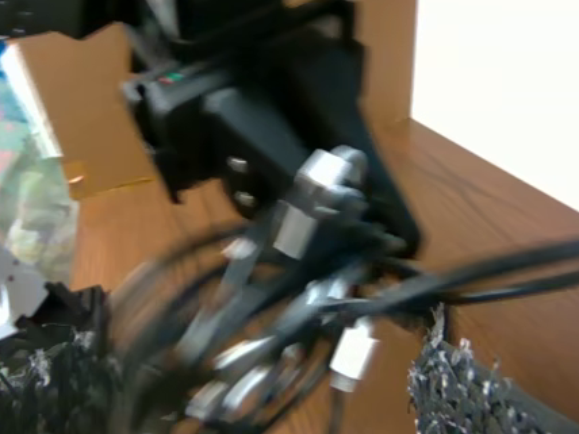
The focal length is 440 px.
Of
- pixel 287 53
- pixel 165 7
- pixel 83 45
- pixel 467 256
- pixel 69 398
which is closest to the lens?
pixel 69 398

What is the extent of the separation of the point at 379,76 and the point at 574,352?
2.312 ft

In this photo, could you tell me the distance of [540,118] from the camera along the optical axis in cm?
75.6

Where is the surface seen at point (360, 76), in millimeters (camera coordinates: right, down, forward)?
(25, -51, 165)

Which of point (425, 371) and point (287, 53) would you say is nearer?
point (425, 371)

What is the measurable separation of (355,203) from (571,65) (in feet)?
2.31

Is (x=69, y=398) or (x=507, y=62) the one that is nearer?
(x=69, y=398)

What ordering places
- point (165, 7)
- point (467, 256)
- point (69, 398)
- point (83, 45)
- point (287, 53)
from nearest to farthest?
point (69, 398) < point (165, 7) < point (287, 53) < point (467, 256) < point (83, 45)

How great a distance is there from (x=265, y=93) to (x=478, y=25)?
0.81 metres

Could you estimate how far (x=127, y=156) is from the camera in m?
0.93

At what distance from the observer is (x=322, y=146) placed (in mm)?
160

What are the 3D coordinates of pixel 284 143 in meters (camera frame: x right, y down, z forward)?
(-0.002, -0.024, 0.146)

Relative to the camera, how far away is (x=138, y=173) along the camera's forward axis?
0.95 m

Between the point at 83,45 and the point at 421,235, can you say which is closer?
the point at 421,235

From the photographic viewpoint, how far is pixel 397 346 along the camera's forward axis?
0.54 metres

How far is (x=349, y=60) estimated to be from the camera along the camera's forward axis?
0.16 metres

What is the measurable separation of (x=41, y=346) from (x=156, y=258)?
0.34 metres

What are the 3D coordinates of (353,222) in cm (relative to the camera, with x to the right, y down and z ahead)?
(1.9, 0.2, 13.5)

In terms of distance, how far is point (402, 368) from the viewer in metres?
0.51

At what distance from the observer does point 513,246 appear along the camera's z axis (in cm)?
67.7

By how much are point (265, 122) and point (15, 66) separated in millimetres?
837

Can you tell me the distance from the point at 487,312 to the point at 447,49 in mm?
580

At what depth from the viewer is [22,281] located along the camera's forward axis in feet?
1.29
